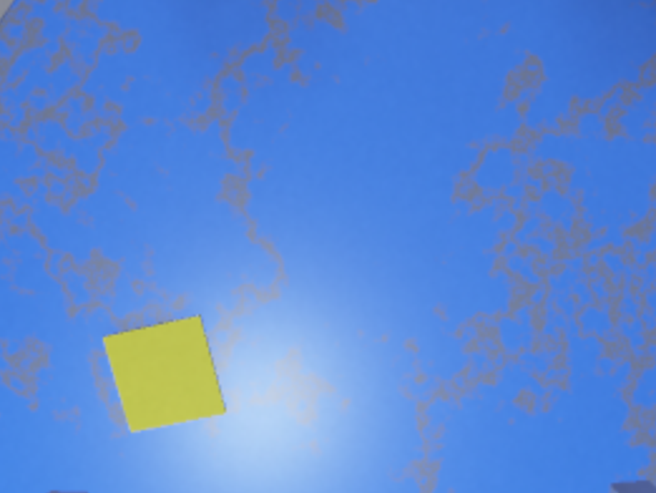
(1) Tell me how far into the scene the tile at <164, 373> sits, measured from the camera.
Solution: Roughly 35.1cm
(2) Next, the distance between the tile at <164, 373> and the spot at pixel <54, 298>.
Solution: Roughly 6.3cm
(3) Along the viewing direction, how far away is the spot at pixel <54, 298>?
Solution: Roughly 35.0cm
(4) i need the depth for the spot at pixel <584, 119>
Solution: Roughly 33.8cm
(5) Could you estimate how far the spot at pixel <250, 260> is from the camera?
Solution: Roughly 34.7cm
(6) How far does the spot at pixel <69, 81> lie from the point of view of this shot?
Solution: Roughly 33.7cm
